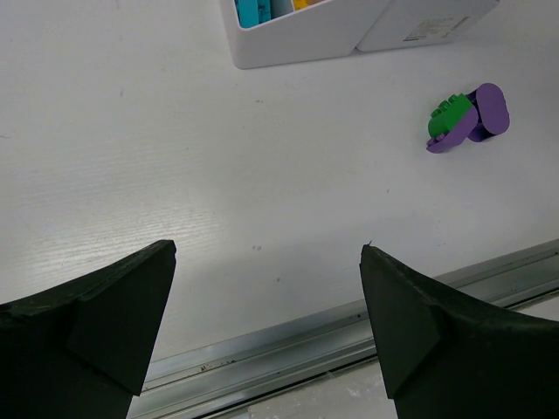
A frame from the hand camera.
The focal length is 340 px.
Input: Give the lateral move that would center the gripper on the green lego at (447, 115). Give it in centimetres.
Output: right: 19.5 centimetres
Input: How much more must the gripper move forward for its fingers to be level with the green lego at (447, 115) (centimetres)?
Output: 25.1 centimetres
